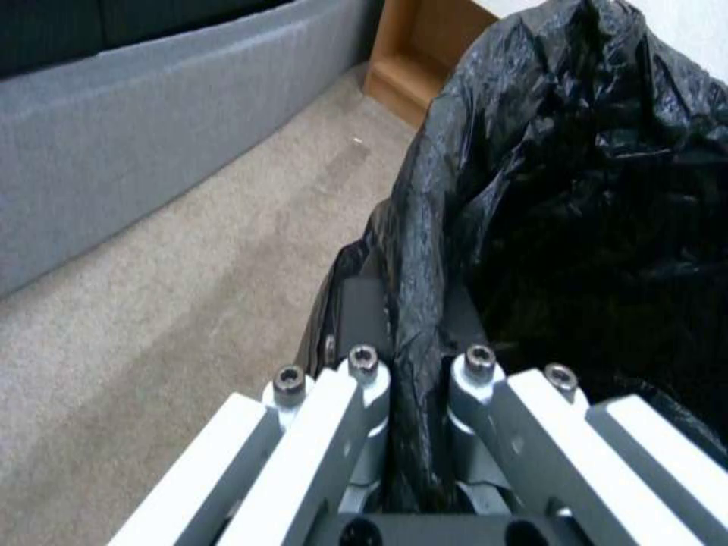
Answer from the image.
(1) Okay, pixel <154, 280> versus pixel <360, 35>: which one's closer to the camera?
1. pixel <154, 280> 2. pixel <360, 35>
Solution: 1
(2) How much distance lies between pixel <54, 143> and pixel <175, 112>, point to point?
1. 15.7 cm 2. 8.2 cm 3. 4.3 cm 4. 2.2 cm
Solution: 1
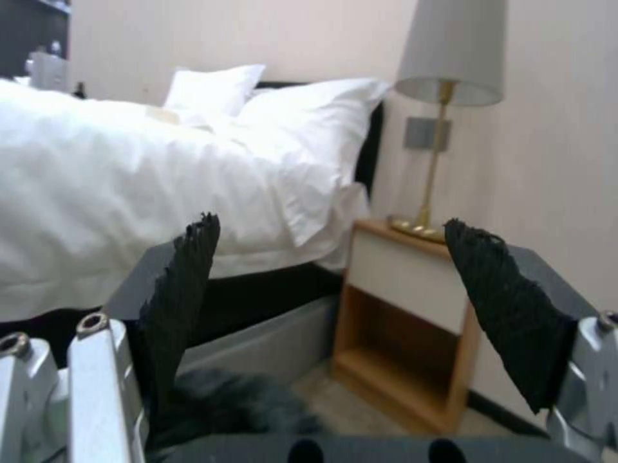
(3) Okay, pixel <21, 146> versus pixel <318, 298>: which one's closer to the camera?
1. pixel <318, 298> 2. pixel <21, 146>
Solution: 2
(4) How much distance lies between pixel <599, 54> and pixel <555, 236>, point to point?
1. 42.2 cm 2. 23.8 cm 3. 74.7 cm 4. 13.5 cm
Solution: 1
